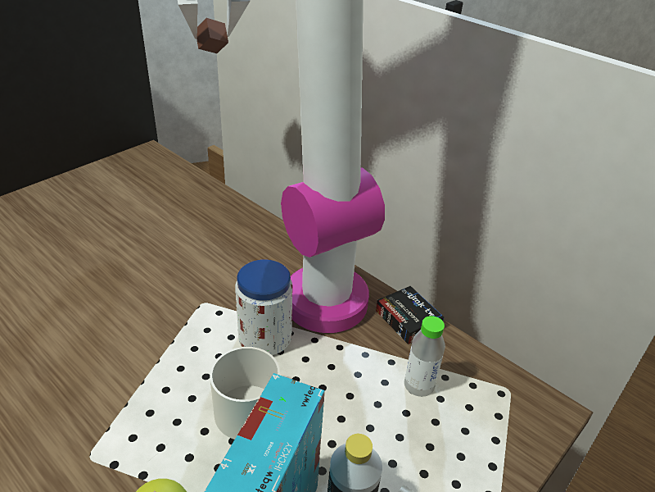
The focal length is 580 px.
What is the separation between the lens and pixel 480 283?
47.07 inches

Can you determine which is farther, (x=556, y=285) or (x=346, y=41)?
(x=556, y=285)

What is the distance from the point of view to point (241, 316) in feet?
2.835

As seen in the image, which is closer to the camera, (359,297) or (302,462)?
(302,462)

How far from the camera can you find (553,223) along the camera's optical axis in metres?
1.021

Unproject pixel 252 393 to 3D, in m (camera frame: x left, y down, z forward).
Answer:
(0.108, 0.212, 0.844)

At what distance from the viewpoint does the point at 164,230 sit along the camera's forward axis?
1144 millimetres

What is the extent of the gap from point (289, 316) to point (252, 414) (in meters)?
0.298

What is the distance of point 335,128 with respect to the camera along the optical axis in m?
0.772

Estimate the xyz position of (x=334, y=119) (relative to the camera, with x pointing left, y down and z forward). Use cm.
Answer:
(-0.9, -16.6, 76.5)

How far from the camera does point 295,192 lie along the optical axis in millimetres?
836

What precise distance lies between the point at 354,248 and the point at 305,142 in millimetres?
194

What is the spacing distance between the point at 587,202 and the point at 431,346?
1.268ft

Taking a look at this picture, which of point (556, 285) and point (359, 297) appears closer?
point (359, 297)

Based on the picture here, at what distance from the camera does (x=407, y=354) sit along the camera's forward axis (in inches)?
36.35

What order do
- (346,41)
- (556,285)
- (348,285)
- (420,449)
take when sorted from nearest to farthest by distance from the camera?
(346,41) < (420,449) < (348,285) < (556,285)

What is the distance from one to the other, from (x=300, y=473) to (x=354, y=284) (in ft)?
1.388

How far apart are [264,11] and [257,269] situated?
698 millimetres

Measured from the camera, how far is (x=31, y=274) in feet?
3.360

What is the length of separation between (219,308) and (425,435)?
0.394 meters

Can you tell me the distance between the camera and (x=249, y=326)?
0.865 meters

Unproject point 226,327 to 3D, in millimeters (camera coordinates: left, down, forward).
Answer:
(164, 132, 948)

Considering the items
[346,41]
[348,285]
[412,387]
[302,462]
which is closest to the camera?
[302,462]
